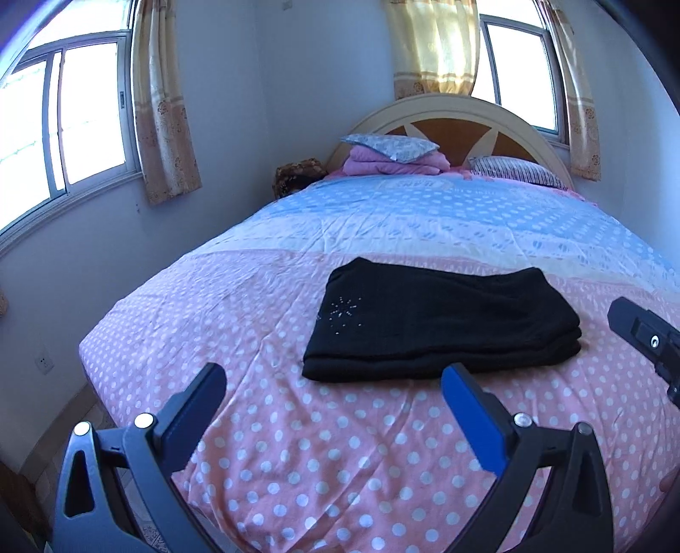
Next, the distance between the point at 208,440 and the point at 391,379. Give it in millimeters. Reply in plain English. It's about 172 millimeters.
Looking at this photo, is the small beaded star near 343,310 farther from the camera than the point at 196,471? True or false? true
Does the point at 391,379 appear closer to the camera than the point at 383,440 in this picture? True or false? false
